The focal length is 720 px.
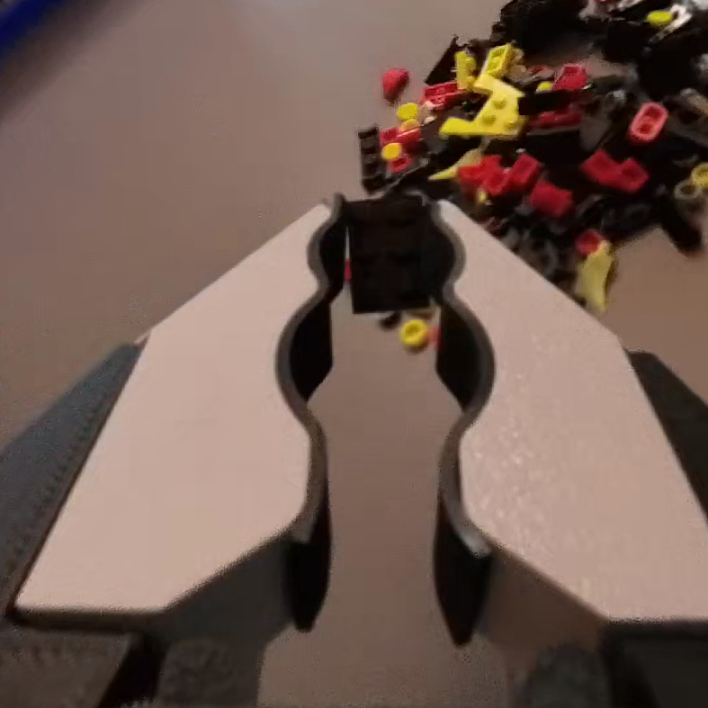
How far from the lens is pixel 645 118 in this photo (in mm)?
205

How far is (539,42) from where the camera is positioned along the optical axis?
0.250 metres

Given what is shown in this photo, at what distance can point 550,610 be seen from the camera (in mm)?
69

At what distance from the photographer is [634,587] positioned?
0.067 metres

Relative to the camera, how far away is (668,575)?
68 millimetres

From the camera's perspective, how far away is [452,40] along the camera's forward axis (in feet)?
0.855

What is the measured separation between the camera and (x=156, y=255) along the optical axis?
279mm

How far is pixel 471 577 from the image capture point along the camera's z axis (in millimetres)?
76

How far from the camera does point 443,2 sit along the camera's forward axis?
11.24 inches
